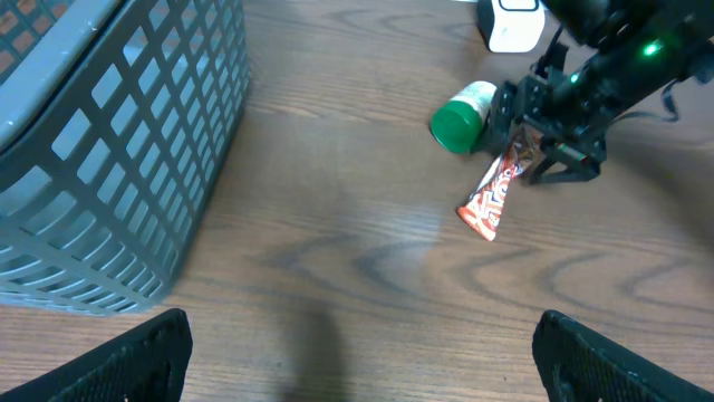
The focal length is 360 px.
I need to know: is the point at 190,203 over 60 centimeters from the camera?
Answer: No.
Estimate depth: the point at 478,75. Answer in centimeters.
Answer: 59.1 centimeters.
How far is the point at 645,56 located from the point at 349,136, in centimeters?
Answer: 32.7 centimeters.
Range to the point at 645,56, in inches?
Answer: 10.3 inches.
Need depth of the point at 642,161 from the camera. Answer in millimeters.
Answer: 526 millimeters.
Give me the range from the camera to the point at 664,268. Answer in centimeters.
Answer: 43.9 centimeters.
